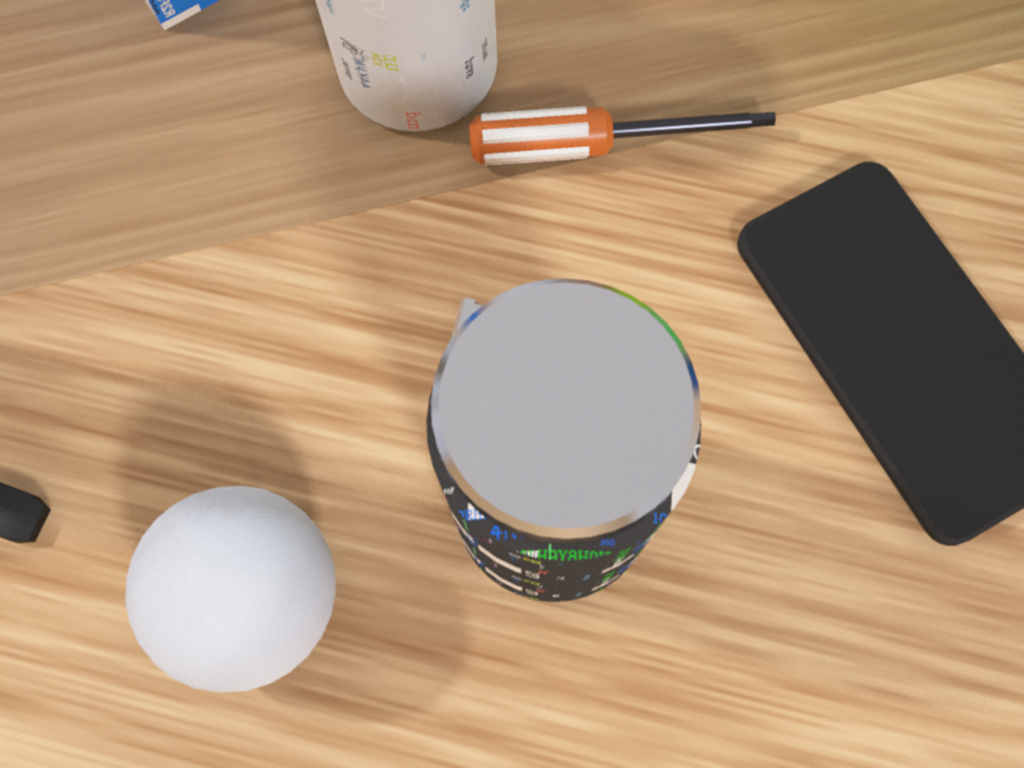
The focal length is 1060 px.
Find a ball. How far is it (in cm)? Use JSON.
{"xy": [230, 589], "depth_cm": 31.7}
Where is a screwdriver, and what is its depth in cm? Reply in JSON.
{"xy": [581, 132], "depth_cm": 41.2}
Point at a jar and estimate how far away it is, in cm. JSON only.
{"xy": [562, 434], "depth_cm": 25.2}
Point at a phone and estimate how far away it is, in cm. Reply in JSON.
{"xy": [900, 345], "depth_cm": 39.7}
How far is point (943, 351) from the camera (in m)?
0.40
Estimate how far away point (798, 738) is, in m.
0.36
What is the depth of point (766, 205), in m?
0.42
